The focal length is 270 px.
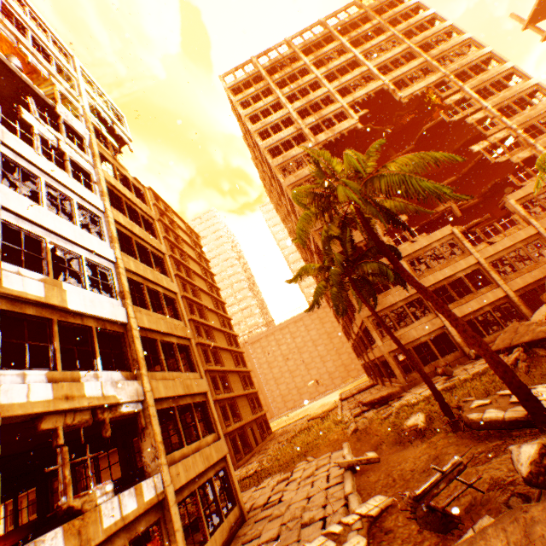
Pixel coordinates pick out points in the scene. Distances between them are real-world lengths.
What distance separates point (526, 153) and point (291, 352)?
54.4 metres

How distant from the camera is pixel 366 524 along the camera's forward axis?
730cm

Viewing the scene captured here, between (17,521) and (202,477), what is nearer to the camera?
(202,477)

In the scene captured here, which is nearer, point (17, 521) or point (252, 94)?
point (17, 521)

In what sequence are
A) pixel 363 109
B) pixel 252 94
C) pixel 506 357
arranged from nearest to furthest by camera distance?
pixel 506 357 < pixel 363 109 < pixel 252 94

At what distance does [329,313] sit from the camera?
66938mm

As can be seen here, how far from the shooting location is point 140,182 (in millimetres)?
19969

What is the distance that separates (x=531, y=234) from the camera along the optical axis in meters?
21.1

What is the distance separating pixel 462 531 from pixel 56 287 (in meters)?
11.9

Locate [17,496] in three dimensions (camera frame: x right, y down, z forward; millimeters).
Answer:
(-13725, 12029, 14664)

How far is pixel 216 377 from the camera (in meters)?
30.1

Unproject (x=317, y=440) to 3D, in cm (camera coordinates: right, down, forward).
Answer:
(309, 1158, 1886)

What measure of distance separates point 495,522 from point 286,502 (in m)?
10.4

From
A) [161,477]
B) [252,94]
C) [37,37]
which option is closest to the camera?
[161,477]

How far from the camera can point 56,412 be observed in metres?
6.77

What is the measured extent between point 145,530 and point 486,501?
8544mm

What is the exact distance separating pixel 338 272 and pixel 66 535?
10.5 m

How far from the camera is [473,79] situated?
2722 centimetres

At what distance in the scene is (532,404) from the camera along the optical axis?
759cm

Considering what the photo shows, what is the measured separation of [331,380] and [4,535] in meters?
55.9

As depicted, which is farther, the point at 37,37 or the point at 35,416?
the point at 37,37

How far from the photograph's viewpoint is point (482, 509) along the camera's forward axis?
5.73 meters

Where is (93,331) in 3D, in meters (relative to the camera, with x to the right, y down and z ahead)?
(-6.01, 1.95, 9.13)
